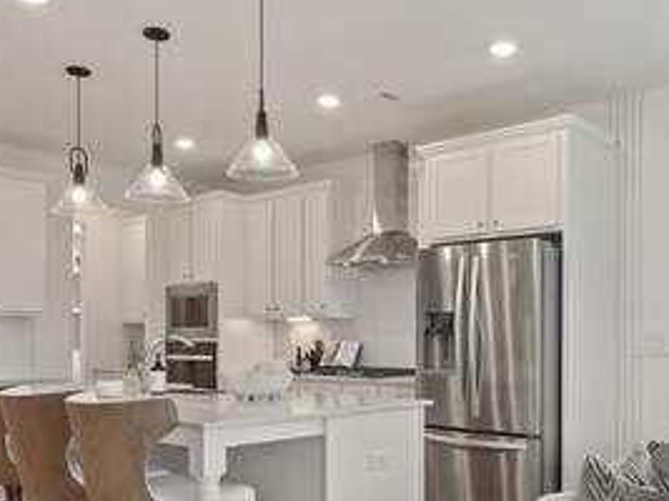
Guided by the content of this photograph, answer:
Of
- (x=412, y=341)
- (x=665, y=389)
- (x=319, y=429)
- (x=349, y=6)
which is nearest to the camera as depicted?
(x=319, y=429)

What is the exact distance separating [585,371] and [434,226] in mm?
1340

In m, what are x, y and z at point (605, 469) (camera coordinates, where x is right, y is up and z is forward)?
(0.96, -0.77, 2.56)

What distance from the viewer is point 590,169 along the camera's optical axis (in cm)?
457

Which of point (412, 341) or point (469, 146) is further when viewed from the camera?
point (412, 341)

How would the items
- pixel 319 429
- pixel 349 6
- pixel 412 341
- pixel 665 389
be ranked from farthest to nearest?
1. pixel 412 341
2. pixel 665 389
3. pixel 349 6
4. pixel 319 429

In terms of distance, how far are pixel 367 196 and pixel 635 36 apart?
9.26 ft

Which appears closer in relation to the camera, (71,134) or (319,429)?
(319,429)

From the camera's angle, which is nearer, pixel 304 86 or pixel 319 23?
pixel 319 23

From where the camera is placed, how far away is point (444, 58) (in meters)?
4.22

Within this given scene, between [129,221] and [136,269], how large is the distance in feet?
1.49

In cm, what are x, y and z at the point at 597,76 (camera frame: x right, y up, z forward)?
(152, 98, 442)

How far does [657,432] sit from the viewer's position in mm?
4345

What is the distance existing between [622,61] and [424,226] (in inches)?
61.2

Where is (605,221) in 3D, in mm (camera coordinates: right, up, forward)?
(1686, 172, 4669)

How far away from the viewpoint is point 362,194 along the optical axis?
634 centimetres

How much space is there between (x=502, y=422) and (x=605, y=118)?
80.6 inches

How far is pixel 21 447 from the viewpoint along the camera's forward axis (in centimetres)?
309

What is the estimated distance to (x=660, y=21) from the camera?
143 inches

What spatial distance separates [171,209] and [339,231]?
5.83 ft

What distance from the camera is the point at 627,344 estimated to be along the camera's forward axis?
15.0 feet

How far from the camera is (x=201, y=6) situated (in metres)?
3.65

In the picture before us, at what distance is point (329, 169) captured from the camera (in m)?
6.68
